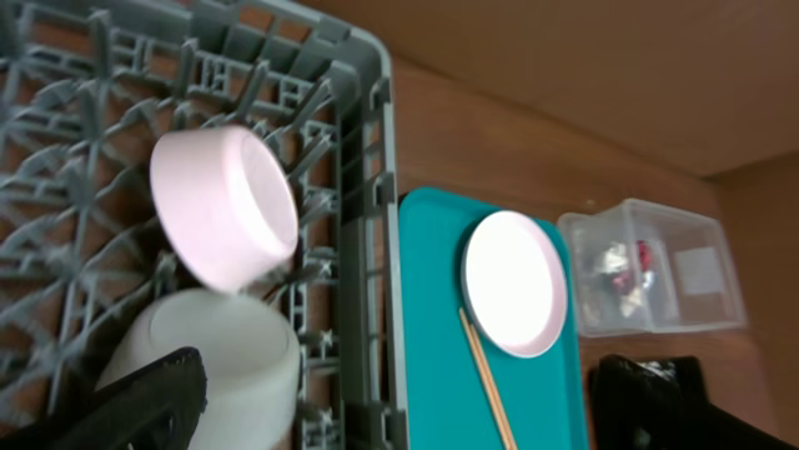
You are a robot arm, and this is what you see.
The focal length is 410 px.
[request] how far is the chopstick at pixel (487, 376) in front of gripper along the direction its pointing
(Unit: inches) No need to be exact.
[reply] About 11 inches, forward only.
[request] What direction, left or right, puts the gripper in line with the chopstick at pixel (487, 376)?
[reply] Should be right.
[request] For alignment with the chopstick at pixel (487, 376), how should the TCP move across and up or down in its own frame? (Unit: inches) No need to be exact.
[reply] Go 4 inches to the right and 12 inches down.
